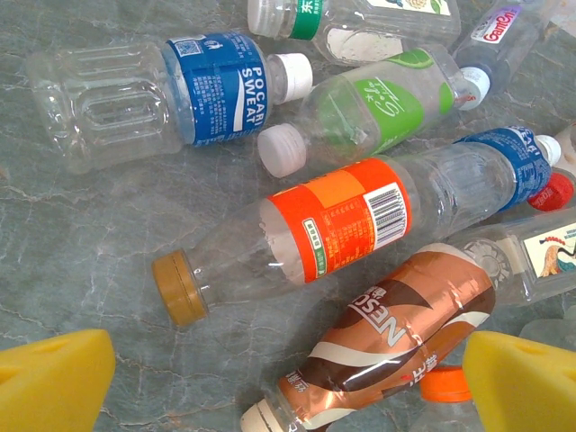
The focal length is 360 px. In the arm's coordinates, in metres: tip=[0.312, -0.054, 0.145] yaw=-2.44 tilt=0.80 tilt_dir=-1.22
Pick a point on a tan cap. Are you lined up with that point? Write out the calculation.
Tan cap: at (178, 292)
Spot straight below the gripper: (216, 333)
Error right in the image ≈ -0.027 m
Error up in the image ≈ 0.021 m
Image right, in the arm's axes = (cos(yaw), sin(yaw)) = (cos(-2.44), sin(-2.44)) = (-0.764, -0.645)
Image up, in the arm's axes = (-sin(yaw), cos(yaw)) = (0.645, -0.764)
Move = error right * image right + error up * image up = -0.027 * (-0.764, -0.645) + 0.021 * (0.645, -0.764) = (0.034, 0.001) m
Target = tip + move = (0.312, -0.054) + (0.034, 0.001) = (0.346, -0.053) m
Length of the move = sqrt(0.034^2 + 0.001^2) = 0.034 m
Lined up (within 0.02 m)? 0.034 >= 0.02, so no
